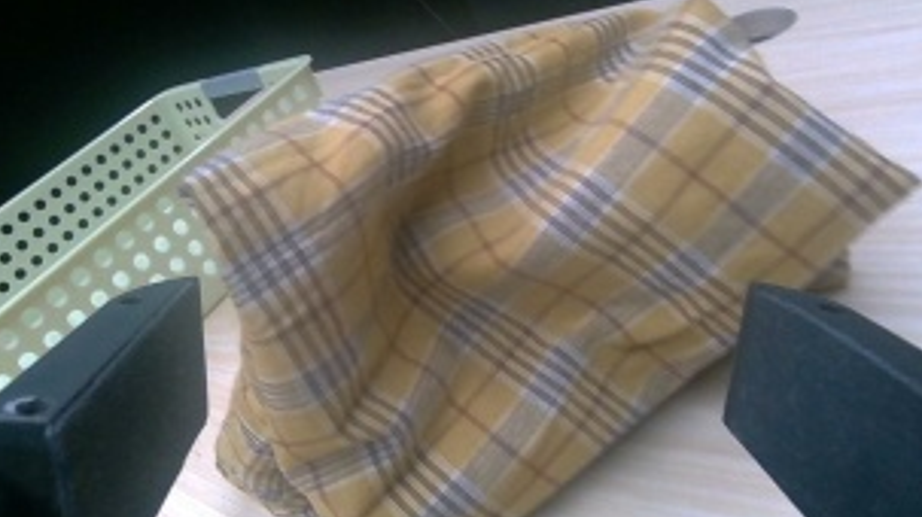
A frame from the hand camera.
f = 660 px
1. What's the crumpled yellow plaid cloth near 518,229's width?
4.9 inches
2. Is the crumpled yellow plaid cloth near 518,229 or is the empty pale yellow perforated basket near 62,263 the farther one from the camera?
The empty pale yellow perforated basket
